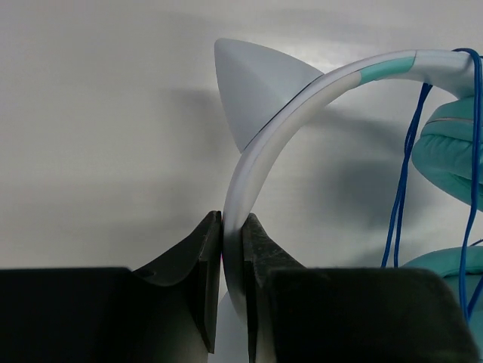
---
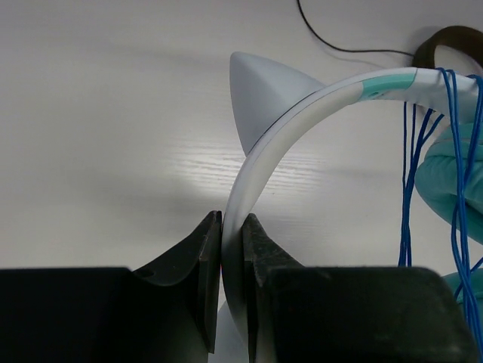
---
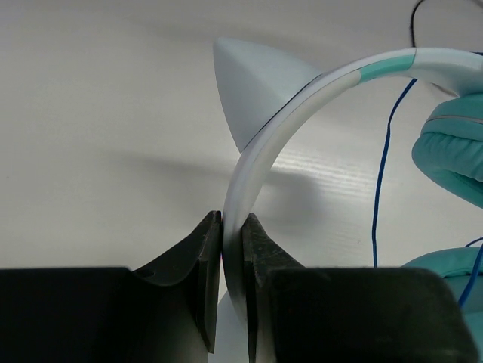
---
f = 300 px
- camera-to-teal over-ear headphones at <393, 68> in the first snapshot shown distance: 5 inches
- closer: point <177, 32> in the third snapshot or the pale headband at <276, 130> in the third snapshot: The pale headband at <276, 130> in the third snapshot
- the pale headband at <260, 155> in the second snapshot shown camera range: 5 inches
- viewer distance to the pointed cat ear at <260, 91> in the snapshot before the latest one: 5 inches
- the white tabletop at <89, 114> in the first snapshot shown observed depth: 7 inches
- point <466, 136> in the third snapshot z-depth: 5 inches
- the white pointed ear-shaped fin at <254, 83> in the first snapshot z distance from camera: 5 inches
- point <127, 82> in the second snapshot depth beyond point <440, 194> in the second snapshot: 6 inches
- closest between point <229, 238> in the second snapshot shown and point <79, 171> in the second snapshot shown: Point <229, 238> in the second snapshot shown
